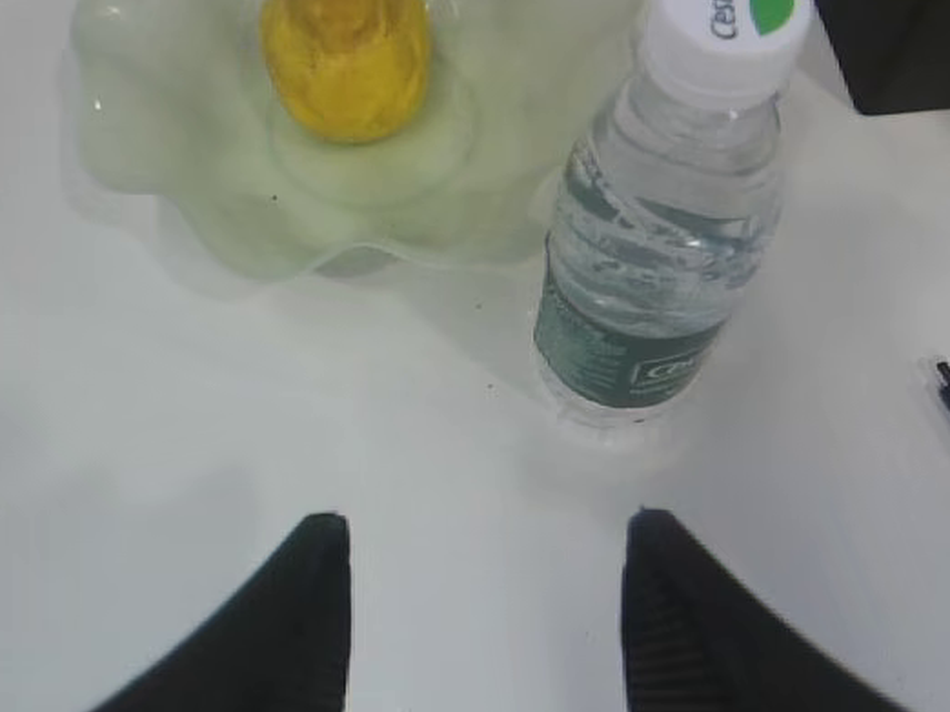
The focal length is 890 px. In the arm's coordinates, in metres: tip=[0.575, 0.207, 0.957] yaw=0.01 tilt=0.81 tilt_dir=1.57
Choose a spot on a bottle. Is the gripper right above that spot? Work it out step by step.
Bottle: at (670, 188)
Spot straight below the gripper: (469, 690)
Offset right in the picture ≈ 0.045 m
Offset up in the picture ≈ 0.101 m
Picture right, in the arm's axes = (cos(yaw), sin(yaw)) = (cos(0.01), sin(0.01)) = (1.000, 0.010)
Picture up, in the arm's axes = (-sin(yaw), cos(yaw)) = (-0.010, 1.000)
Move = offset right × picture right + offset up × picture up = 0.045 × (1.000, 0.010) + 0.101 × (-0.010, 1.000) = (0.044, 0.101) m
Goal = tip + move = (0.575, 0.207) + (0.044, 0.101) = (0.619, 0.308) m
Length of the move = √(0.044² + 0.101²) = 0.110 m
Lined up (within 0.02 m)? 0.110 ≥ 0.02, so no
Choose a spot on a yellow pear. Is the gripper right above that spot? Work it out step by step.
Yellow pear: at (343, 24)
Spot straight below the gripper: (469, 690)
Offset right in the picture ≈ -0.048 m
Offset up in the picture ≈ 0.218 m
Picture right, in the arm's axes = (cos(yaw), sin(yaw)) = (cos(0.01), sin(0.01)) = (1.000, 0.010)
Picture up, in the arm's axes = (-sin(yaw), cos(yaw)) = (-0.010, 1.000)
Move = offset right × picture right + offset up × picture up = -0.048 × (1.000, 0.010) + 0.218 × (-0.010, 1.000) = (-0.050, 0.218) m
Goal = tip + move = (0.575, 0.207) + (-0.050, 0.218) = (0.525, 0.425) m
Length of the move = √((-0.050)² + 0.218²) = 0.224 m
Lined up (within 0.02 m)? 0.224 ≥ 0.02, so no
